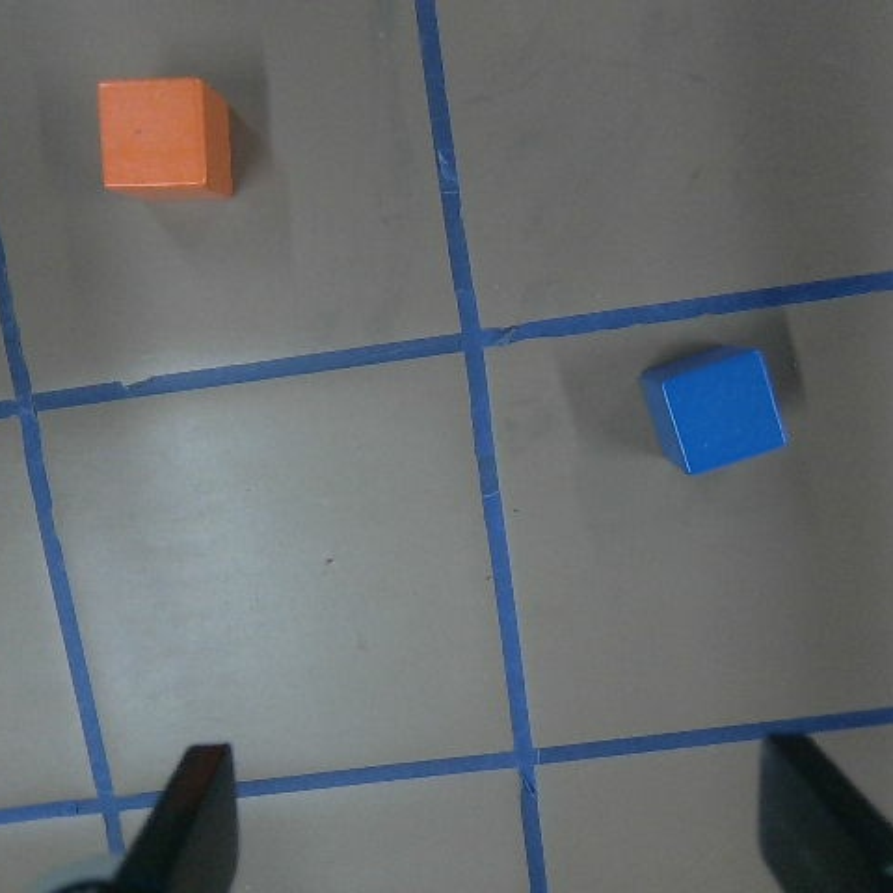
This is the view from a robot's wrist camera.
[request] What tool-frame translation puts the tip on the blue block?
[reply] 122 mm to the right, then 57 mm up, then 254 mm forward
